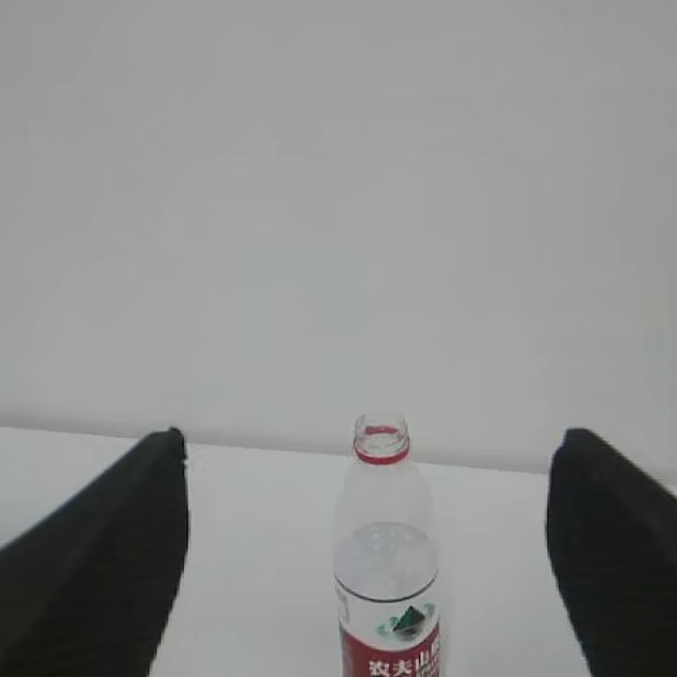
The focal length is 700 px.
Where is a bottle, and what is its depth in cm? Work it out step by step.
Position in the image: (389, 577)
Opposite edges: (334, 551), (436, 543)
Span in pixels = √((436 − 334)² + (551 − 543)²) = 102 px
Physical span ≈ 6.0 cm
Distance = focal length × physical span ÷ span in pixels = 700 × 6.0 ÷ 102 = 41.2 cm
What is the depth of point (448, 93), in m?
0.559
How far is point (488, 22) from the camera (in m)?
0.533
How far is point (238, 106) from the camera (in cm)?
59.3
